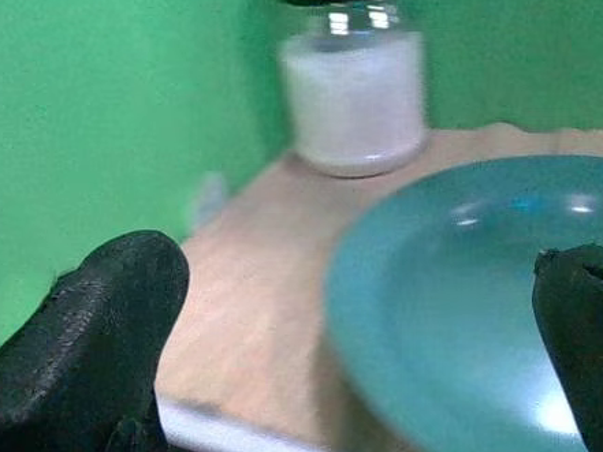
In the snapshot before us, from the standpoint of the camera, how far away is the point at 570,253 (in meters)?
0.089

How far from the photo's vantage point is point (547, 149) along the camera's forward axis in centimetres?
42.9

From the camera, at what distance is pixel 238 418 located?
254 mm

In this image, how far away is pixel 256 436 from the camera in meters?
0.245

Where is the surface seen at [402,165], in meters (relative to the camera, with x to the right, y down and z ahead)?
(0.080, -0.048, 0.440)

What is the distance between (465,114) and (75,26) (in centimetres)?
31.1

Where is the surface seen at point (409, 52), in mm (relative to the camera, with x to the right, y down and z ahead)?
(81, -130, 412)

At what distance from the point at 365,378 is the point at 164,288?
0.530 feet

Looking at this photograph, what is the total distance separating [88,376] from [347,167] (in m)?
0.369

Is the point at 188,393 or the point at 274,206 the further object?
the point at 274,206

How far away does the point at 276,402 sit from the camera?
0.257 m

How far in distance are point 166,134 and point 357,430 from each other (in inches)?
8.60

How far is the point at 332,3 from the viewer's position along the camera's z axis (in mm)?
370

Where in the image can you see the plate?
[527, 298]

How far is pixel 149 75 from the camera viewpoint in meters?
0.339

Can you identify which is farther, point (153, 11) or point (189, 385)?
point (153, 11)

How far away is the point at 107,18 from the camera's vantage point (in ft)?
1.012

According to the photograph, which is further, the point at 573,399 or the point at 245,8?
the point at 245,8
